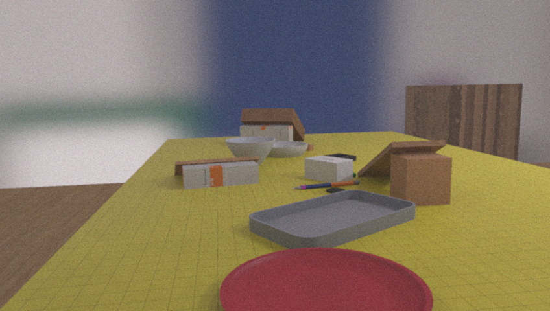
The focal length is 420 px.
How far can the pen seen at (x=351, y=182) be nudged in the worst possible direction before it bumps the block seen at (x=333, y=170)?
0.013 metres
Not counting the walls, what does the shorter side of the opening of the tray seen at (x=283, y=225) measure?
0.101 metres
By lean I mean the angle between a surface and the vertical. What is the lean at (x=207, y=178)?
0 deg
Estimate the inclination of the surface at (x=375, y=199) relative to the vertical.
1 deg
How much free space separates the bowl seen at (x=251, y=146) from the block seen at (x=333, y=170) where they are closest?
0.121 metres
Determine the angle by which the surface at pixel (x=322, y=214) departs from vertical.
90 deg
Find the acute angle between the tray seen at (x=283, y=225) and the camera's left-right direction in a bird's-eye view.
38 deg
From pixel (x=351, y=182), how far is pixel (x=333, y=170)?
0.037 metres
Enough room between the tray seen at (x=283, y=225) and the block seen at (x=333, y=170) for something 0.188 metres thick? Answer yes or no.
No
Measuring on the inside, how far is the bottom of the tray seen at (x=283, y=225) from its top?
0.013 metres
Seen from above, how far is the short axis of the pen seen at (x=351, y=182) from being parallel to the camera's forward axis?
16 deg
